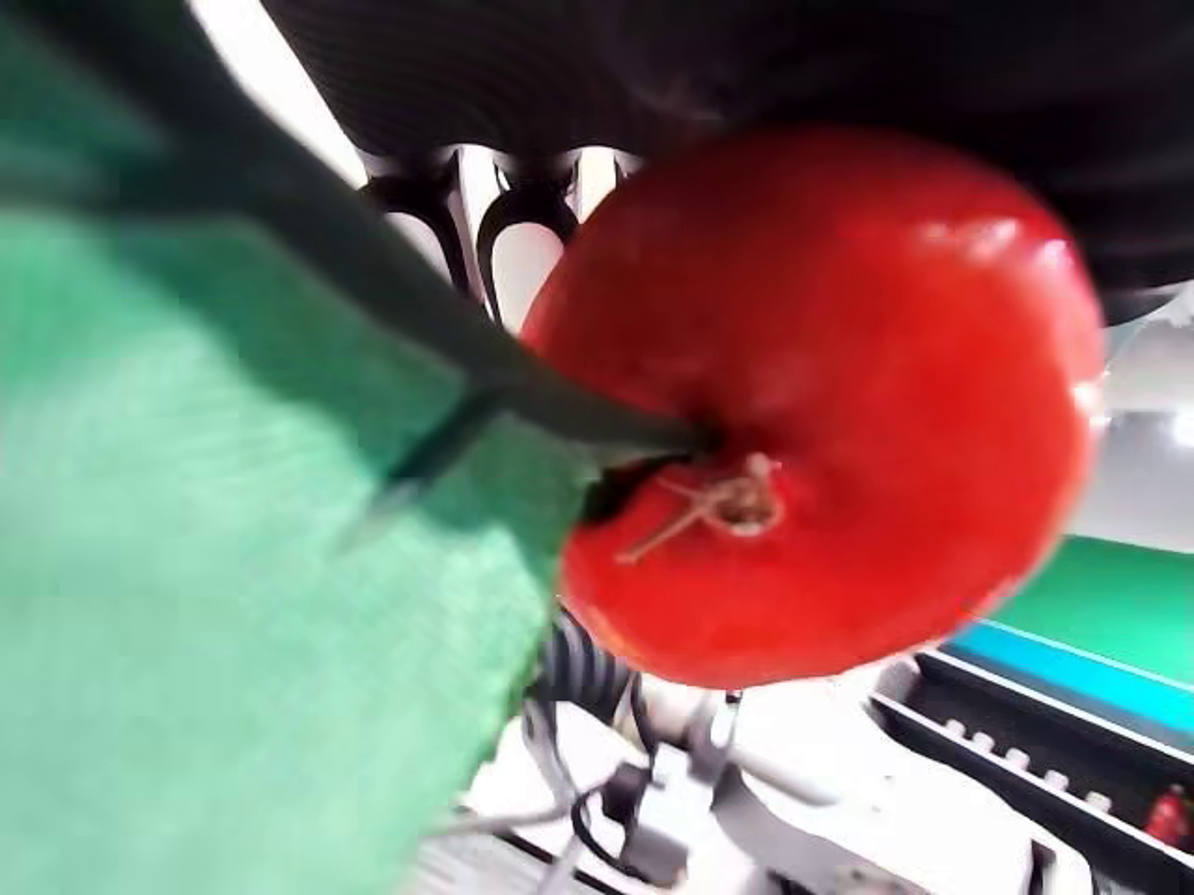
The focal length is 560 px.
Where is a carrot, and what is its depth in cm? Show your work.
Position in the image: (840, 373)
Opposite edges: (784, 131), (861, 665)
Size in the image = sqrt((861 - 784)^2 + (665 - 131)^2) = 540 px
Physical size: about 5.8 cm
Distance from the camera = focal length * physical size / size in the image = 560 * 5.8 / 540 = 6.0 cm
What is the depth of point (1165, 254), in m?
0.058
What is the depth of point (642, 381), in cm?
6.3
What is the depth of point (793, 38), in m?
0.051
